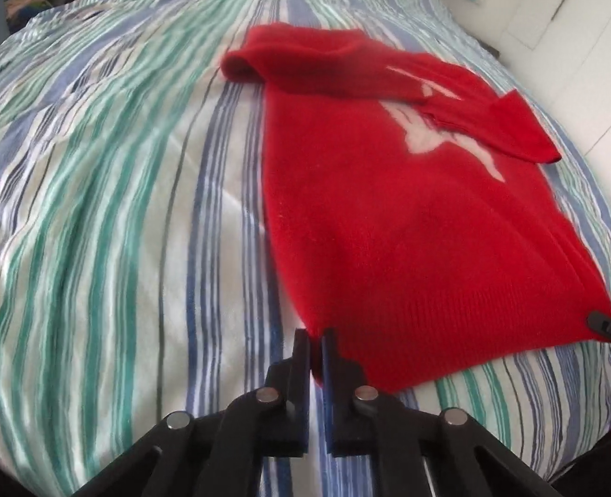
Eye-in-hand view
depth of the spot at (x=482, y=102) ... 13 in
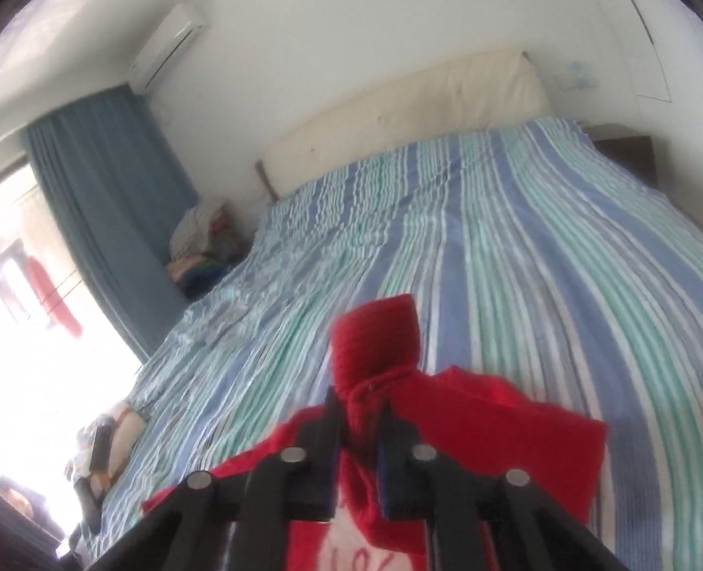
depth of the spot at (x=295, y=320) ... 29 in
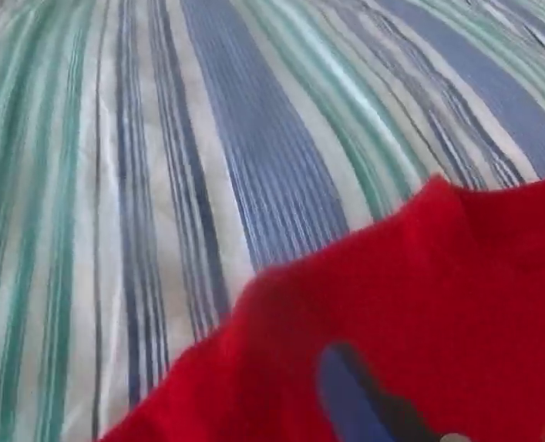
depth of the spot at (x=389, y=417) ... 3 in
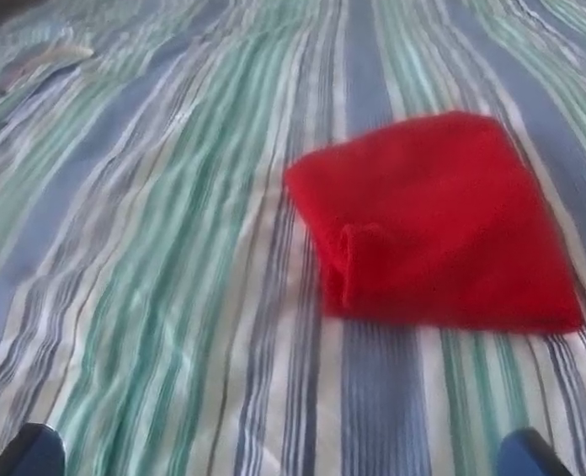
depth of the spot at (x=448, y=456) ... 10 in
